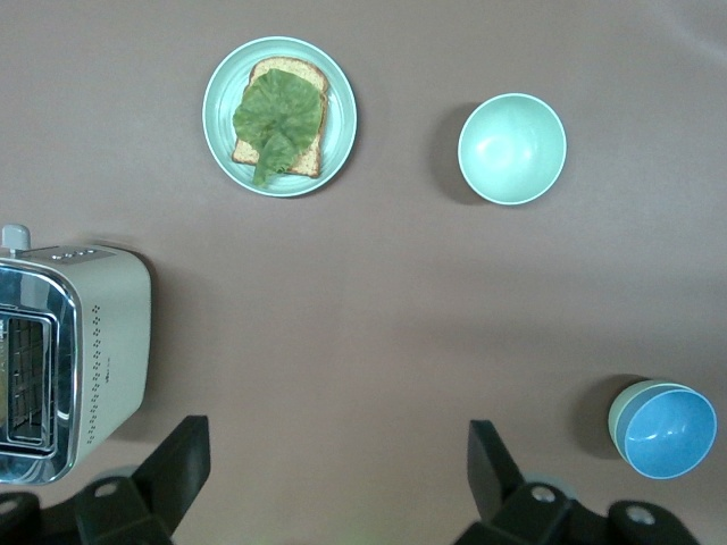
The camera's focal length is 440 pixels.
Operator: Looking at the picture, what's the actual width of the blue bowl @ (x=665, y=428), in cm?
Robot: about 13.4 cm
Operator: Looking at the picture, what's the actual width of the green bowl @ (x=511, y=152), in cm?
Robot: about 13.4 cm
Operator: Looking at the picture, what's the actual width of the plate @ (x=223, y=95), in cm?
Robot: about 19.9 cm
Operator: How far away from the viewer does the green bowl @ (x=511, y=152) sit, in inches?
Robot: about 23.2 in
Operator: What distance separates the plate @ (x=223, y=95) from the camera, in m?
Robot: about 0.574 m
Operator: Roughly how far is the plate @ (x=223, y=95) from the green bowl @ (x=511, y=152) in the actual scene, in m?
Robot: about 0.389 m
